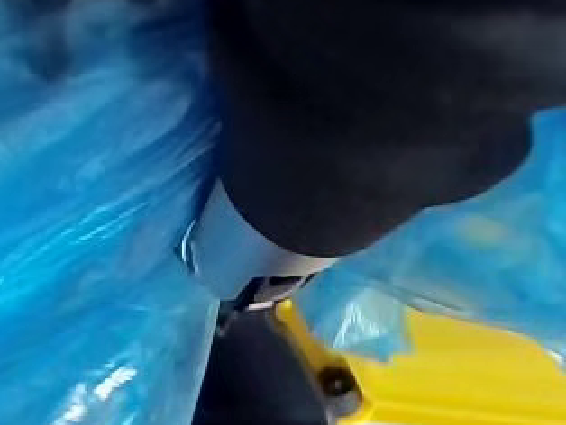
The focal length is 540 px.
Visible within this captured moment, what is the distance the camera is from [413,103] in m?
0.08

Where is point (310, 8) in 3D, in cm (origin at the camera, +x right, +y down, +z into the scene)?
(0.3, -2.6, 6.9)

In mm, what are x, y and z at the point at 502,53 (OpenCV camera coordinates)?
(27, -20, 69)

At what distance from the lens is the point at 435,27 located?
0.216 feet

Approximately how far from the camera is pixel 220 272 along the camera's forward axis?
11.6 centimetres

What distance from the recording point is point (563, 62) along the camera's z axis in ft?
0.24

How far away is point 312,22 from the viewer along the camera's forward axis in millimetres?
70

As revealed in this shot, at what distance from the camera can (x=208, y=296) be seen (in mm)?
128

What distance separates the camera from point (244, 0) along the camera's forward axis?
77 millimetres

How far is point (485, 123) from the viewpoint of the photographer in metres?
0.08

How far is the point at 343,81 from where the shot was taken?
7.7cm

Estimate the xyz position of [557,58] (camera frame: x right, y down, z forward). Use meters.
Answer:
(0.035, -0.020, 0.072)
